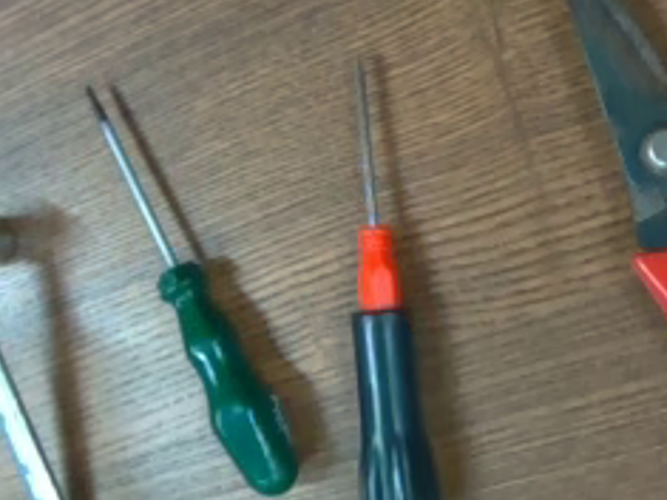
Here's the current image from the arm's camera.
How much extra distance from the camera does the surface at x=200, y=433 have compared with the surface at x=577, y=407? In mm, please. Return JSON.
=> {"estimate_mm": 38}
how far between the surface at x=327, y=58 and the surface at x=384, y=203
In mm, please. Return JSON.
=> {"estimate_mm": 46}
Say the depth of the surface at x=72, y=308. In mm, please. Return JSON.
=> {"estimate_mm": 304}
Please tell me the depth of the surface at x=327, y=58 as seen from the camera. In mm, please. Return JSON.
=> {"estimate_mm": 276}
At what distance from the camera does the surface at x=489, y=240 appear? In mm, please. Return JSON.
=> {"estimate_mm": 260}
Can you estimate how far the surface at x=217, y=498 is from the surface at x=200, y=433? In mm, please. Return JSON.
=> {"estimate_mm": 21}
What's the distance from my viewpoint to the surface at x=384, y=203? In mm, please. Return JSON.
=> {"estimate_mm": 270}
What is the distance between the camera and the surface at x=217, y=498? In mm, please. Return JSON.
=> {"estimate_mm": 287}
